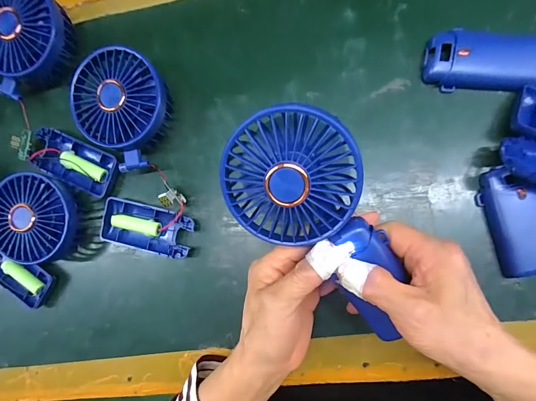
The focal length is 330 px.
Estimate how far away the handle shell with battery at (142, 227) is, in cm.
33.2
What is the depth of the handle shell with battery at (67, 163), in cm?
34.2
